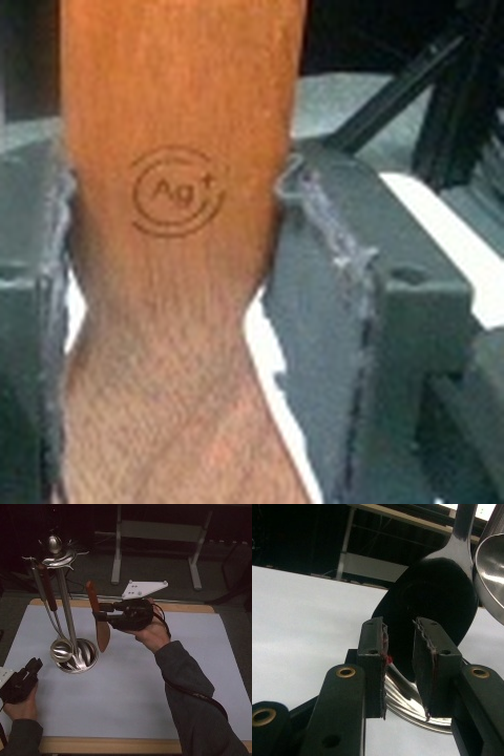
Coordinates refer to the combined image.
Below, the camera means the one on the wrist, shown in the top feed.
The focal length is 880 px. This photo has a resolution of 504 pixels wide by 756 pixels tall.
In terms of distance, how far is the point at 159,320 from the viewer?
97mm

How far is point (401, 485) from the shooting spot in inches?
3.32

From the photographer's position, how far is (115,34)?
83 mm

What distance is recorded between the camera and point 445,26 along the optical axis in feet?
4.932

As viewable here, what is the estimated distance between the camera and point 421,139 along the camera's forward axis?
1641 millimetres

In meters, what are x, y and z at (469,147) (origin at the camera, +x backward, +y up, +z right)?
(-1.617, 0.186, 0.370)

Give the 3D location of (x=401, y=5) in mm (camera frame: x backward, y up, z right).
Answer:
(-1545, 423, 250)

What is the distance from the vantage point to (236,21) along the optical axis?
3.30 inches

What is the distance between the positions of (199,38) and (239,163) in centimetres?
1.4

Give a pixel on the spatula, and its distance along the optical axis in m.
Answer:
[199, 38], 0.084 m

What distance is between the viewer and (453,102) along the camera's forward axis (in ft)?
5.113

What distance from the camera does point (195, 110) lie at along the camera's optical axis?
87mm

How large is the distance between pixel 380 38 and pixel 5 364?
5.165 feet
